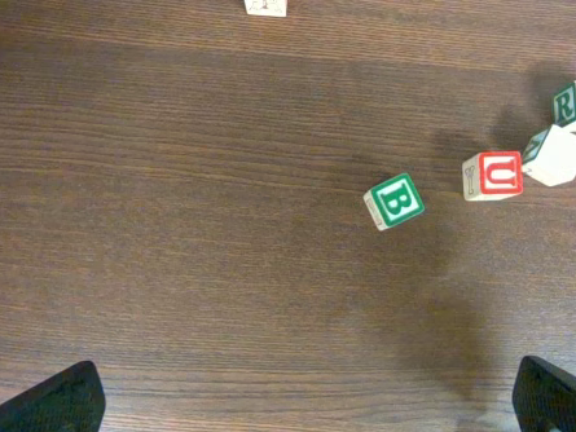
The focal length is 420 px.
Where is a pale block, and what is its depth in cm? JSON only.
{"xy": [557, 150], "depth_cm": 29.6}
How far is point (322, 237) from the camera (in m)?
0.32
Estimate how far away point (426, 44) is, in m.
0.33
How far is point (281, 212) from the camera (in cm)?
32.0
